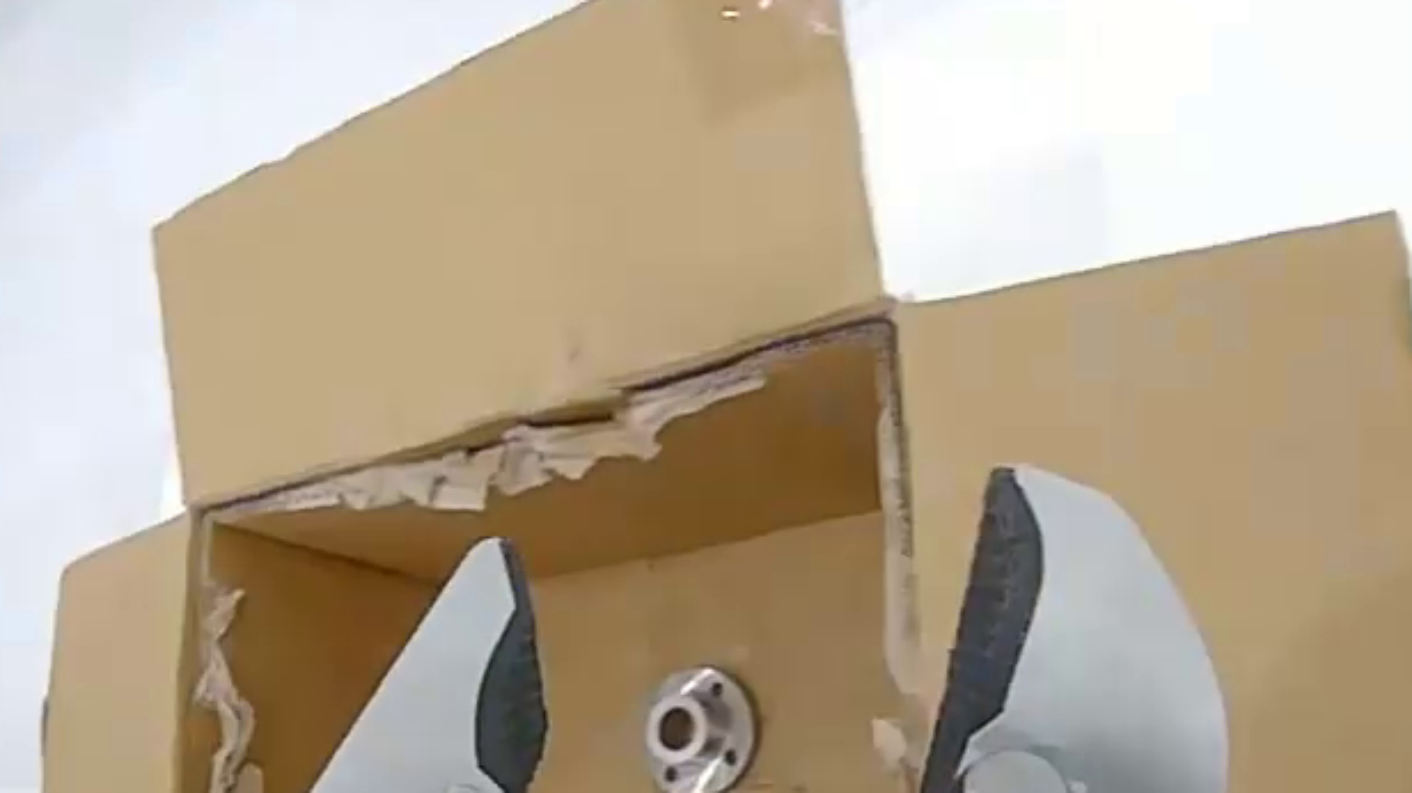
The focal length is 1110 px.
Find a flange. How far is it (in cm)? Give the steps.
Location: (693, 725)
Edges: (644, 749), (758, 720)
Apparent size = √((758 − 644)² + (749 − 720)²) = 118 px
Physical size ≈ 5.0 cm
Depth = focal length × physical size / apparent size = 1110 × 5.0 / 118 = 47.0 cm
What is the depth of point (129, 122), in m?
2.26
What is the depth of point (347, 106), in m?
1.88
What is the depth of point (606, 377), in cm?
34.1
